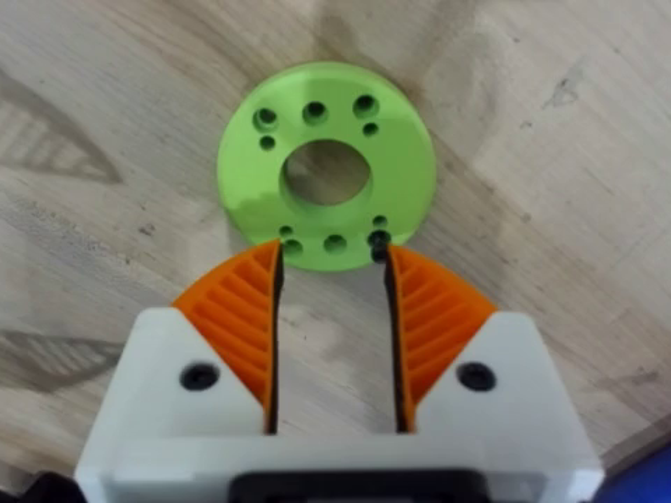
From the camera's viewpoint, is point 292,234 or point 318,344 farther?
point 318,344

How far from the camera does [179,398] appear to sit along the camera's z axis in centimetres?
10.9

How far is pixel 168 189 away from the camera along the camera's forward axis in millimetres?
226

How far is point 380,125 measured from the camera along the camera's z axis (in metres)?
0.19

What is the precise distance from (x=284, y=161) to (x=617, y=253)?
164 millimetres

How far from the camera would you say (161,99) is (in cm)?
20.6

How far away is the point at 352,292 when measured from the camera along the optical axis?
25.7 cm

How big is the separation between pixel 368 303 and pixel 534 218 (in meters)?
0.09

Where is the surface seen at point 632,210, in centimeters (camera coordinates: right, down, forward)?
(13.4, -1.9, 23.4)

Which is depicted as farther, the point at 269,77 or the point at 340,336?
the point at 340,336

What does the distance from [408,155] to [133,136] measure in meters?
0.12

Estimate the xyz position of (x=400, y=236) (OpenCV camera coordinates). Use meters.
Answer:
(0.027, -0.006, 0.217)

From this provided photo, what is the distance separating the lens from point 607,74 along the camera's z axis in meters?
0.20

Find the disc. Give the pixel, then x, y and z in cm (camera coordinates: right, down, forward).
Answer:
[403,154], at (2.6, -3.8, 19.9)

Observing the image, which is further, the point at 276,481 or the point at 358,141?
the point at 358,141

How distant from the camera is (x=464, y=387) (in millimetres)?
113

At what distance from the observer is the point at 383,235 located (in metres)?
0.22

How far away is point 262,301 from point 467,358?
0.06 m
